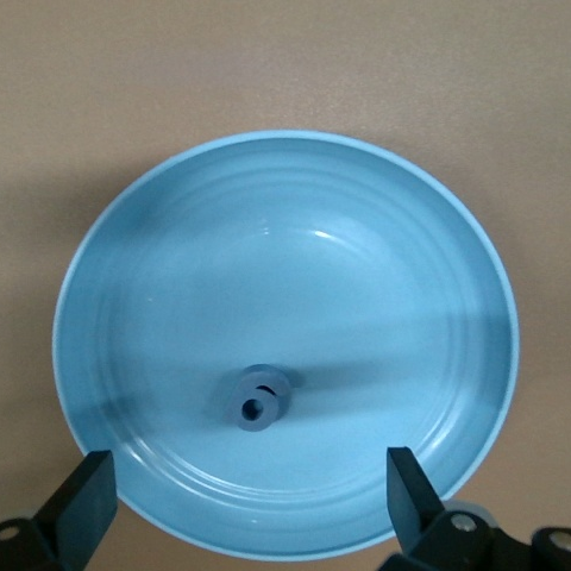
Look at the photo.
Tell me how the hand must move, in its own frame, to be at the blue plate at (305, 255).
Right 2.1 centimetres; up 6.9 centimetres; forward 4.7 centimetres
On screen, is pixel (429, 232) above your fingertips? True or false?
True
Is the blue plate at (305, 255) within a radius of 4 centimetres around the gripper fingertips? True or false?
False
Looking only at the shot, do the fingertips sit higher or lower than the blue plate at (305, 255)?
Lower
